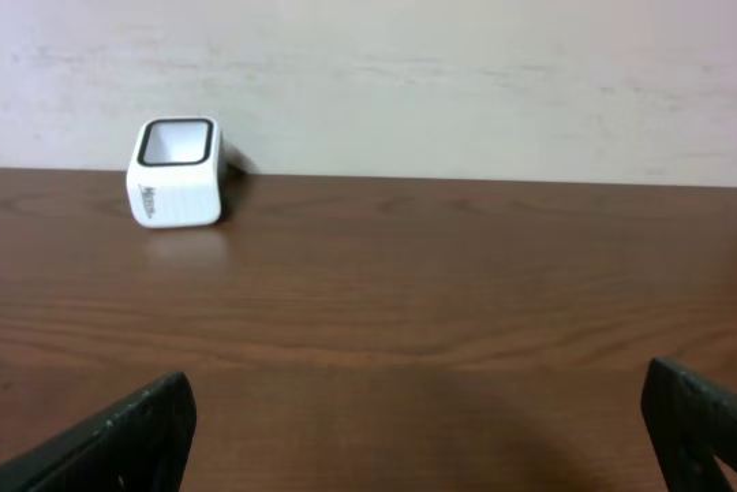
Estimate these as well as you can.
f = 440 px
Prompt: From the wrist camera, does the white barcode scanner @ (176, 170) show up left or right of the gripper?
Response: Hmm, left.

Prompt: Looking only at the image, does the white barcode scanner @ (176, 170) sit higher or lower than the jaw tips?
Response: In the image, the white barcode scanner @ (176, 170) appears higher than the jaw tips.

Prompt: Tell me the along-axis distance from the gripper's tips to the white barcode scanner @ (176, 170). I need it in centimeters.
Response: 36.8cm from the fingertips.

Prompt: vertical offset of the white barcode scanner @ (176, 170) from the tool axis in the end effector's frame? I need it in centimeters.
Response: It's 4.7cm down.

